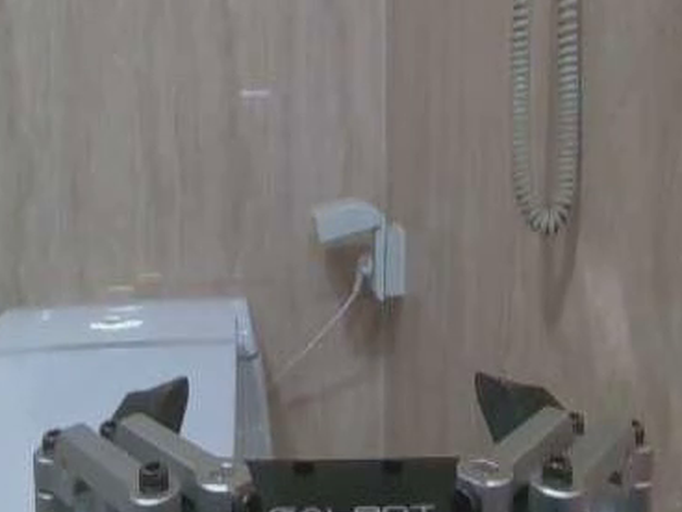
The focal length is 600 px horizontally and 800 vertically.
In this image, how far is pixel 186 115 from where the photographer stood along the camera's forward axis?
3.650 ft

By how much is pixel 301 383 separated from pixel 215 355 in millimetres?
386

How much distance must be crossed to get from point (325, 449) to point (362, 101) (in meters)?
0.515

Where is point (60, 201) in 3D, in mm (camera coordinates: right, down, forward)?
(-520, -76, 1073)

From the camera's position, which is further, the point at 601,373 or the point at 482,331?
the point at 482,331

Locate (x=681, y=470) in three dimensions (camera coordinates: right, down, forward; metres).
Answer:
(0.232, 0.109, 0.424)

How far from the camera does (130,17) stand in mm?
1079

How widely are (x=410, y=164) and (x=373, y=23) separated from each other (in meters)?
0.272

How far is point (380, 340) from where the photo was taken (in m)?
1.188

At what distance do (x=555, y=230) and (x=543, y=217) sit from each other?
0.055 feet

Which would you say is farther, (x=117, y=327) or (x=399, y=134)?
(x=399, y=134)

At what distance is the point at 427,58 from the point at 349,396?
1.696ft

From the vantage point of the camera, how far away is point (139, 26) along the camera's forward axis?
1.084m

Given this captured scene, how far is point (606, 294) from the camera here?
1.635ft

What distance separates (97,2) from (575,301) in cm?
92.4

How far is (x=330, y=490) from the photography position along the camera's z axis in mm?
132

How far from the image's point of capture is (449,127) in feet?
2.732

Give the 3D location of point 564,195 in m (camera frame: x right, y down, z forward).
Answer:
(0.188, -0.039, 0.513)

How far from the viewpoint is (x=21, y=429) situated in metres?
0.753

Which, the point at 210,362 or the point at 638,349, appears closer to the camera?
the point at 638,349

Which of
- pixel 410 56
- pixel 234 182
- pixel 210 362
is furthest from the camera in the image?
pixel 234 182

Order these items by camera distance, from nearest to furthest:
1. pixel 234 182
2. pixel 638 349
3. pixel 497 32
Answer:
pixel 638 349, pixel 497 32, pixel 234 182

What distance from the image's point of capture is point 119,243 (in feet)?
3.613
